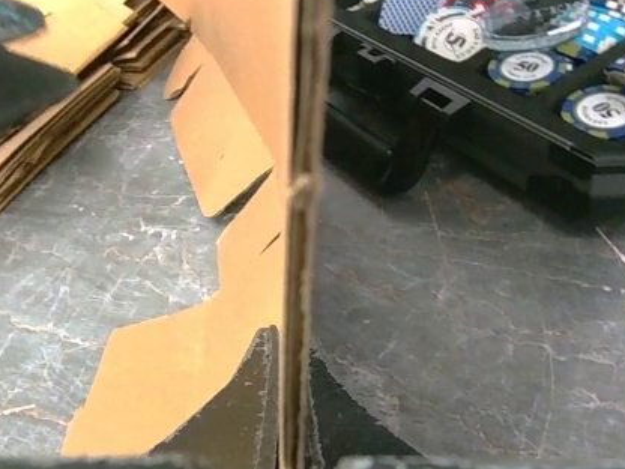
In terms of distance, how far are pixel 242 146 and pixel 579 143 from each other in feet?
0.660

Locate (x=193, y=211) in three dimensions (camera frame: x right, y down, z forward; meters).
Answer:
(-0.078, -0.015, 0.422)

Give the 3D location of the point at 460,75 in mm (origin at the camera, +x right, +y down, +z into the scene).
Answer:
(79, -85, 356)

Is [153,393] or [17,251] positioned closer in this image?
[153,393]

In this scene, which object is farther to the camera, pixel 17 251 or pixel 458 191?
pixel 17 251

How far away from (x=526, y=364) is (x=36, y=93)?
31.9 cm

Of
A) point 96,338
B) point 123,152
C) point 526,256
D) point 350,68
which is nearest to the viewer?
point 526,256

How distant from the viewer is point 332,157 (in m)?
0.426

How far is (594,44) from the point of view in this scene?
35.1 cm

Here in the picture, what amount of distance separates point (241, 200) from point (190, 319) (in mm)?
89

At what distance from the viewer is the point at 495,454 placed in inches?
10.41

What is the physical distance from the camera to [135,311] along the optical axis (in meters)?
0.370

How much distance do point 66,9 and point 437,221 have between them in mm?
361

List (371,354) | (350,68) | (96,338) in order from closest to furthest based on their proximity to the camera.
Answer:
(371,354) < (96,338) < (350,68)

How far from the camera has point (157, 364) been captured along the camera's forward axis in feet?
1.100

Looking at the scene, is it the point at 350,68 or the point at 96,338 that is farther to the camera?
the point at 350,68

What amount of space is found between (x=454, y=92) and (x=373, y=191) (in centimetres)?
7.8

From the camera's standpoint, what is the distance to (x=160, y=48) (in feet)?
1.826

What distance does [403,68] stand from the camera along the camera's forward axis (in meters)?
0.378

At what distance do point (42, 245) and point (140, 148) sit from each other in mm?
106

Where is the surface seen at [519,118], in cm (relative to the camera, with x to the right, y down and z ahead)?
(10.0, -5.6, 32.1)

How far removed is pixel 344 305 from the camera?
13.30 inches

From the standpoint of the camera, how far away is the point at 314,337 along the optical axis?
12.88 inches
